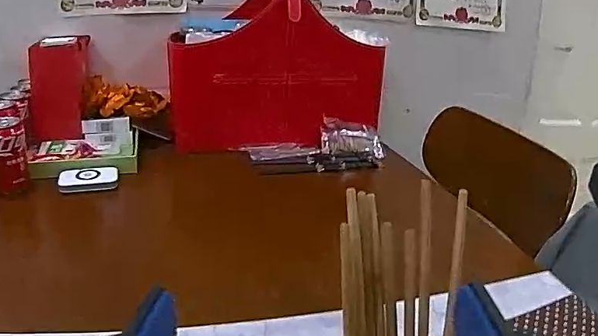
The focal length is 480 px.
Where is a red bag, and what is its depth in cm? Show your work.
Pixel: (278, 85)
Edges: (167, 58), (385, 47)
Span in the image = √((385 − 167)² + (58 − 47)²) = 218 px
Actual span ≈ 41.5 cm
Distance = focal length × actual span / span in the image = 480 × 41.5 / 218 = 91.4 cm
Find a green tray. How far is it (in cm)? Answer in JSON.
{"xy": [61, 159], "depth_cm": 72.5}
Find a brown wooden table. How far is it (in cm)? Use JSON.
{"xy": [193, 241], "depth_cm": 59.0}
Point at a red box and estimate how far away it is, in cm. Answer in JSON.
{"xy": [58, 85], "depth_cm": 79.9}
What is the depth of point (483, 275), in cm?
55.8
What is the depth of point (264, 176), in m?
0.800
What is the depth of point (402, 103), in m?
1.210
